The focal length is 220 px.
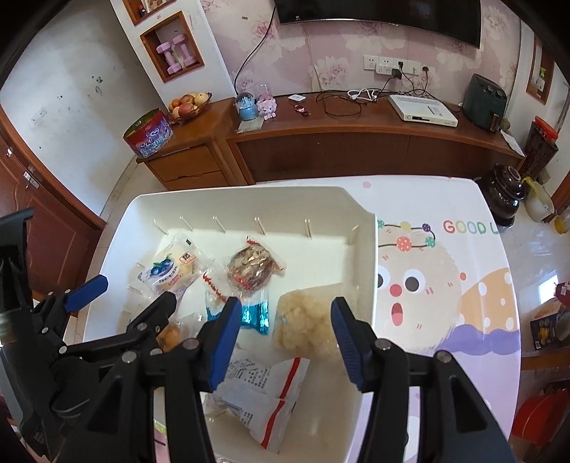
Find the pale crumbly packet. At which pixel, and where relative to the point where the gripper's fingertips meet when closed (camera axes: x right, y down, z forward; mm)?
(306, 324), offset (18, 35, 58)

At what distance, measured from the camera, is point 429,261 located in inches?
8.71

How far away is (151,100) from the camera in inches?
72.27

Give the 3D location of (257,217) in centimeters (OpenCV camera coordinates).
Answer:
(-3.3, -3.2, 25.0)

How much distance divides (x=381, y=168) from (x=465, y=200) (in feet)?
2.90

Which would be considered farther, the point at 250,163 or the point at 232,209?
the point at 250,163

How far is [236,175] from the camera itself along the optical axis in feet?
3.59

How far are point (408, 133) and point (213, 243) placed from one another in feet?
3.17

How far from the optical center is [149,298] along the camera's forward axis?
23.2cm

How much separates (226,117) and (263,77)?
36.8 cm

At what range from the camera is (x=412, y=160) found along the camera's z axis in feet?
3.04

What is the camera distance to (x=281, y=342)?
195mm

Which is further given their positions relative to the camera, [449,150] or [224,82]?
[224,82]

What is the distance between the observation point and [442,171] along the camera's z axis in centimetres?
93.4

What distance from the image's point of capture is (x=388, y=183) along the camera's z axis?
0.928 ft

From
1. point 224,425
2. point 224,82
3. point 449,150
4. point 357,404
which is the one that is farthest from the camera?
point 224,82

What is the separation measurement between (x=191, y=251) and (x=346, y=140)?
0.91m

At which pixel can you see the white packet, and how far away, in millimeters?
[265,395], 145 millimeters

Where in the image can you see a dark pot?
(504, 192)

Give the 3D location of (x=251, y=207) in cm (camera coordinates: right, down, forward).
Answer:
(-3.8, -4.1, 23.5)

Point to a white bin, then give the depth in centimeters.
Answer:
(228,199), 23.1 centimeters

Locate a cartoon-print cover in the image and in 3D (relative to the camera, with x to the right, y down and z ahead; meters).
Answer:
(445, 278), at (0.191, 0.039, 0.207)
